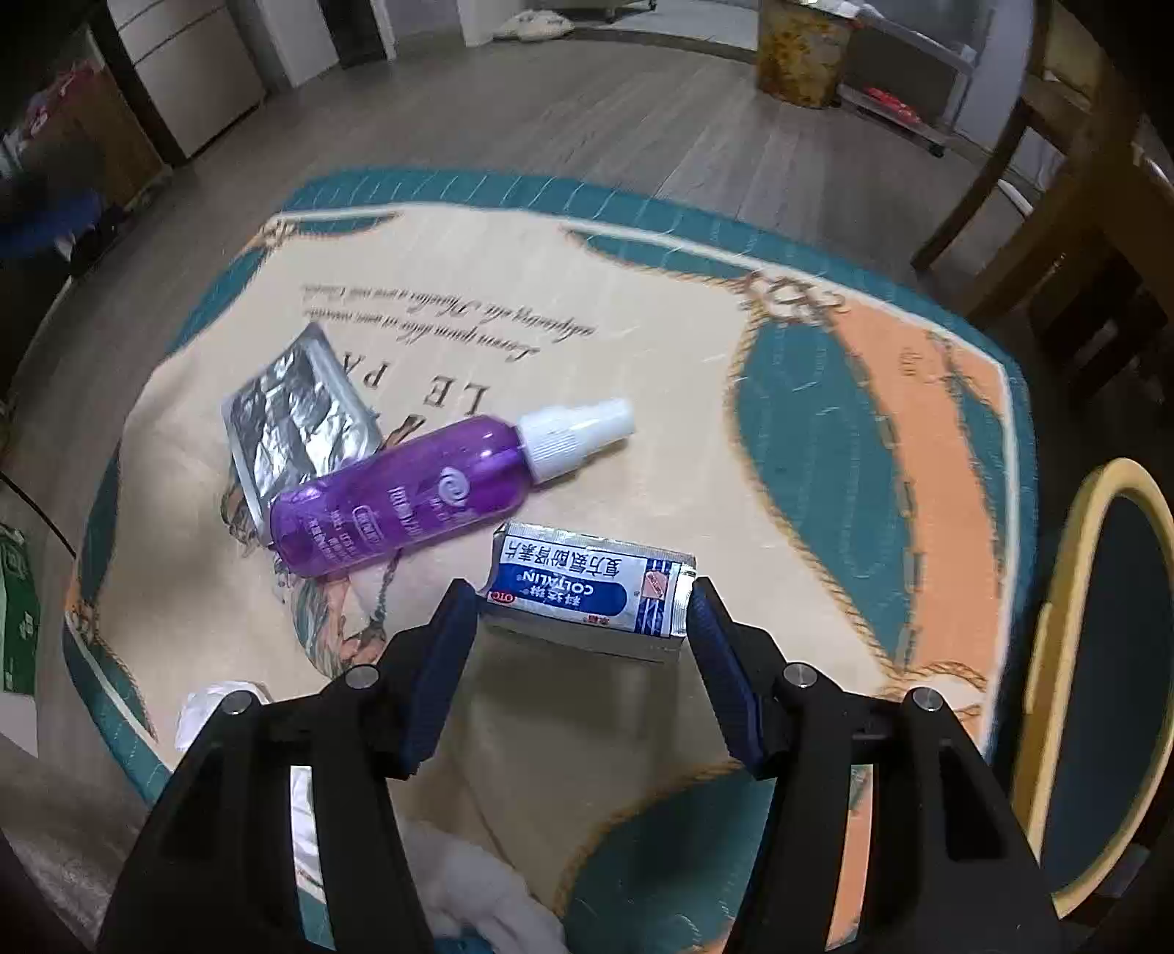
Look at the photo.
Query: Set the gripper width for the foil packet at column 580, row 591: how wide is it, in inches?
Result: 1.2 inches
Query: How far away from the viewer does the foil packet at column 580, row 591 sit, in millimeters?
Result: 111 millimeters
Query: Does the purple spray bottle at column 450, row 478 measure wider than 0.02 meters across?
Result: yes
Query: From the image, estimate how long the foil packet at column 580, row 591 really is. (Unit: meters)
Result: 0.052 meters
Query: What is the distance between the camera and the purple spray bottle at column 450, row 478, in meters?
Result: 0.129 meters
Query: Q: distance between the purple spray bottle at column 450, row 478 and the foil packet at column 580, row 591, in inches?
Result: 2.0 inches
